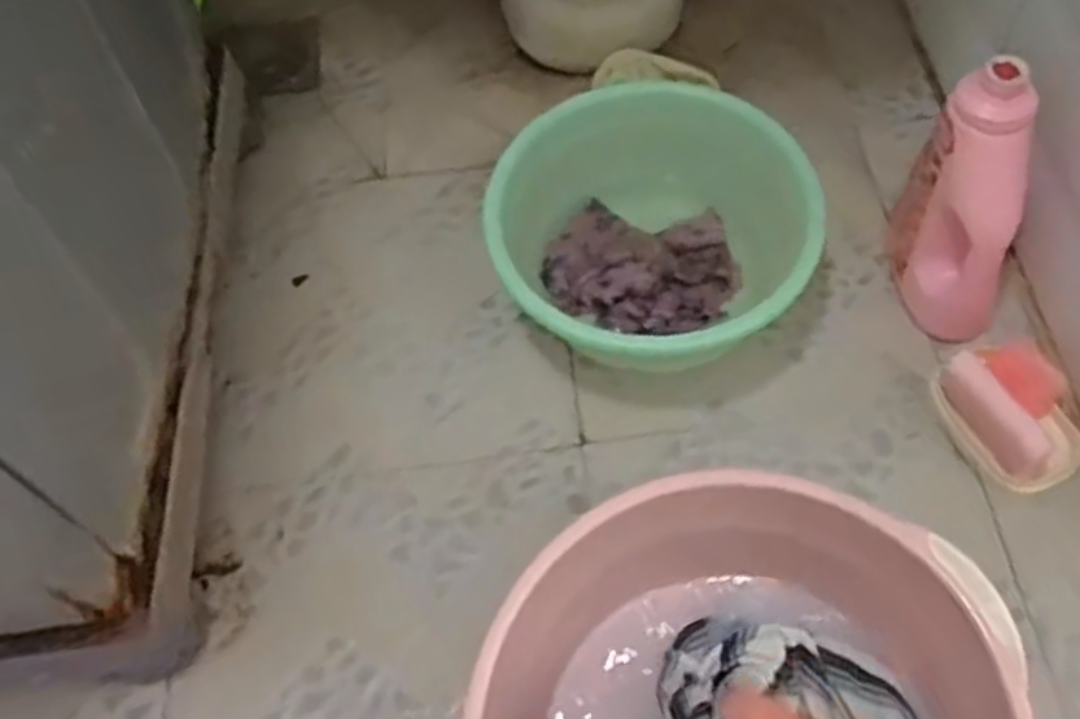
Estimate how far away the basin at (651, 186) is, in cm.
78.5
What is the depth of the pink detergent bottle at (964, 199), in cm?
74.6
